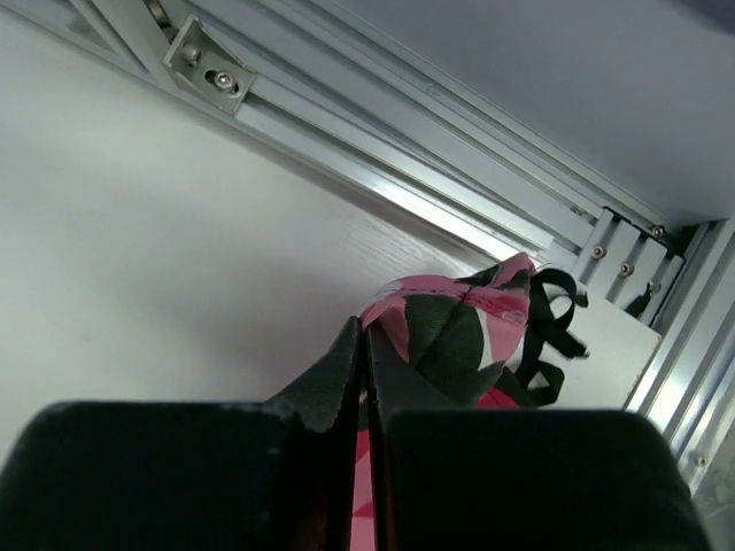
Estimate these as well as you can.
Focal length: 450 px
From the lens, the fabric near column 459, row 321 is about 14.1 cm away.
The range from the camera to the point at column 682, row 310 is 37.5 cm.
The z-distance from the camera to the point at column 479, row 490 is 3.0 cm.
